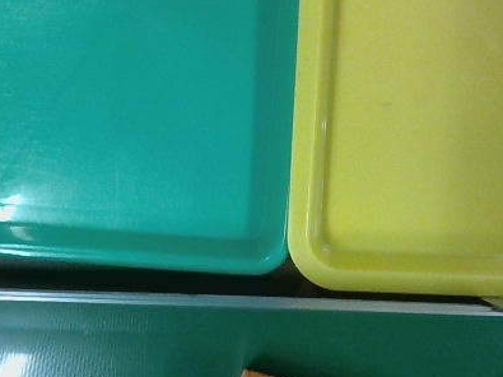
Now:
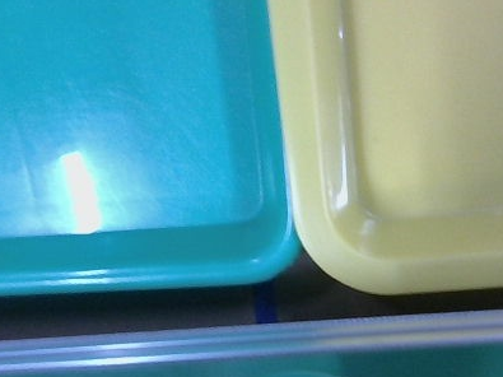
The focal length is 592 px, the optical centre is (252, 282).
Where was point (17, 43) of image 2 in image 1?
[127, 110]
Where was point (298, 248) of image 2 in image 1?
[286, 258]
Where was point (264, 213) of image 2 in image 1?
[263, 236]
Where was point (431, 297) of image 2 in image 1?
[356, 296]
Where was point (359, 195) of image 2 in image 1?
[321, 233]
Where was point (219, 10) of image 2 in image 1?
[257, 116]
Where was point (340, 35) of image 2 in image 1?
[323, 142]
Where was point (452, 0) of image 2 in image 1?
[384, 135]
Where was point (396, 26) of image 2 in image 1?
[353, 143]
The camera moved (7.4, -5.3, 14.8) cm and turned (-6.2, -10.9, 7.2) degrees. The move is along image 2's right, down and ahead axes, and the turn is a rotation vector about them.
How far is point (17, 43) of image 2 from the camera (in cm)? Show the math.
In image 1: (127, 110)
Lens distortion: small
Without the rotation = (127, 110) rotated by (6.2, 10.9, -7.2) degrees = (214, 54)
Parallax in x = 214 - 17 = 197 px
Pixels from centre = 214 - 252 = -38 px
Depth = (focal length * move right - pixels from centre * move ahead) / parallax = (592 * 7.4 - (-38) * 14.8) / 197 = (4380.8 - (-562.4)) / 197 = 4943.2 / 197 = 25.1 cm
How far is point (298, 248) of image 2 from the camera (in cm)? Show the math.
In image 1: (286, 258)
Lens distortion: small
Without the rotation = (286, 258) rotated by (6.2, 10.9, -7.2) degrees = (395, 180)
Parallax in x = 395 - 298 = 97 px
Pixels from centre = 395 - 252 = 143 px
Depth = (focal length * move right - pixels from centre * move ahead) / parallax = (592 * 7.4 - 143 * 14.8) / 97 = (4380.8 - 2116.4) / 97 = 2264.4 / 97 = 23.3 cm
